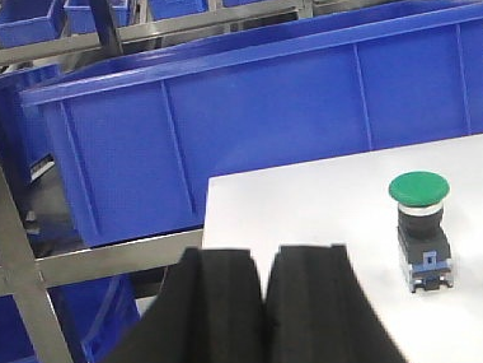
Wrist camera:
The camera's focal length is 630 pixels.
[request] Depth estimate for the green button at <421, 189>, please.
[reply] 0.398 m.
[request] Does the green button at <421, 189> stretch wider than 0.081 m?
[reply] No.
